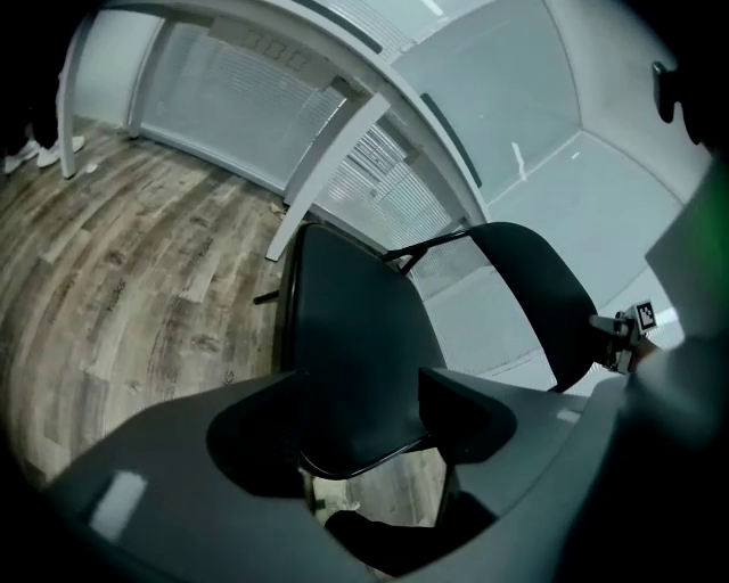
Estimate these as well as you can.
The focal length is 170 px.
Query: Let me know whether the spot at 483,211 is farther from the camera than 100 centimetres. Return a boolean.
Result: False
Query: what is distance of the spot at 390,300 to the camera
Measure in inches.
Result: 13.8
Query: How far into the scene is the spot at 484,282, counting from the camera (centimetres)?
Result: 108.9
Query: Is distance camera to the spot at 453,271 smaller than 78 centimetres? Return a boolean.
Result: False
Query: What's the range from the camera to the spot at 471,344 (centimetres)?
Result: 104.2
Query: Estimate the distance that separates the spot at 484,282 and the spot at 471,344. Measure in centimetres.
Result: 45.1
